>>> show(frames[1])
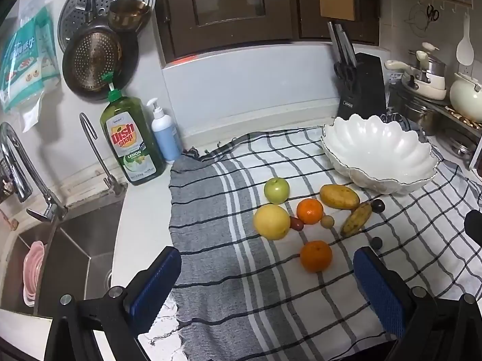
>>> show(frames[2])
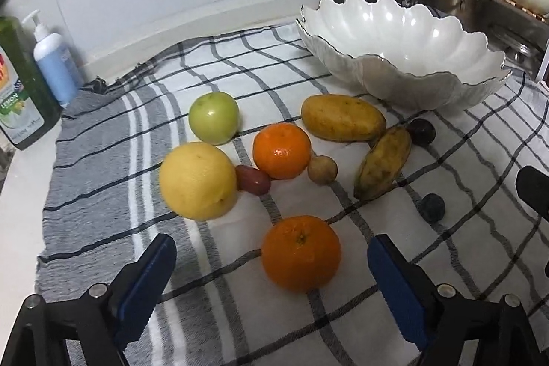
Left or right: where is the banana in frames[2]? right
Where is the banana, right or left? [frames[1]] right
